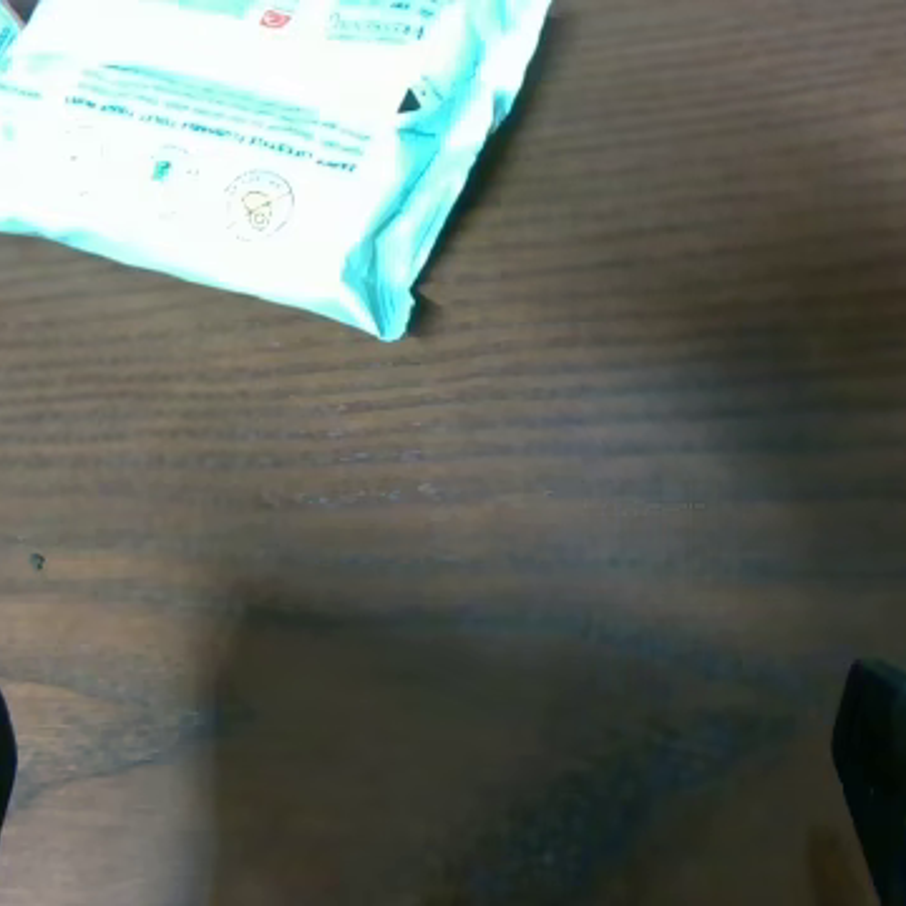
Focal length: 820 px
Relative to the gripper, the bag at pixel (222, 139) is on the left.
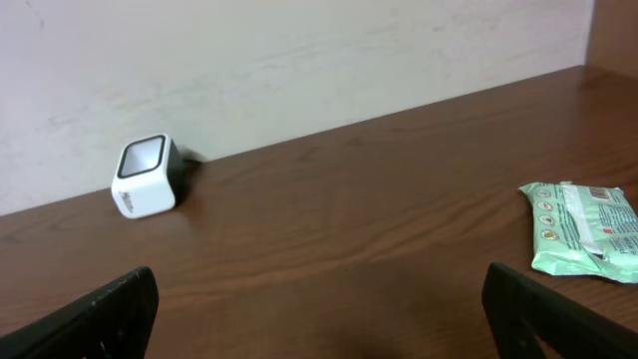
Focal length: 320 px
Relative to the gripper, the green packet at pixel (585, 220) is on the right.
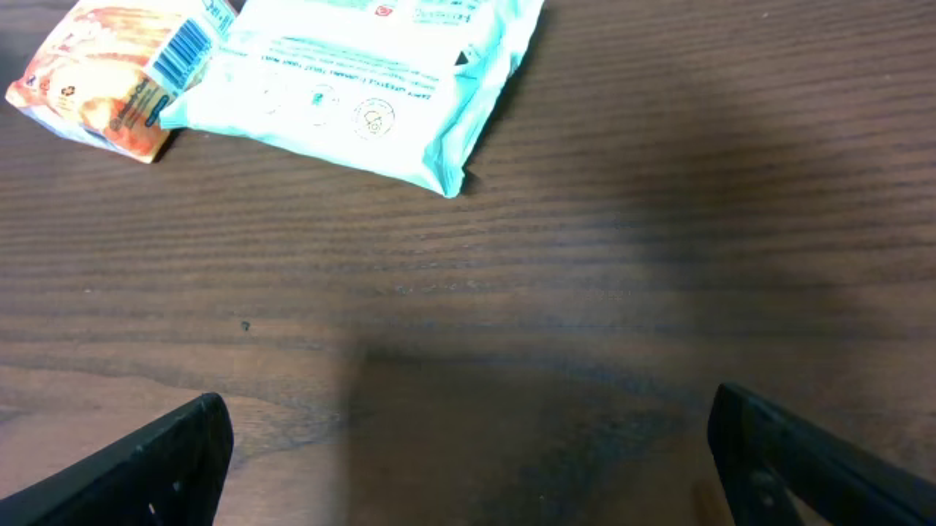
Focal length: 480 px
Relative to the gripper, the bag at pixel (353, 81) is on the left.
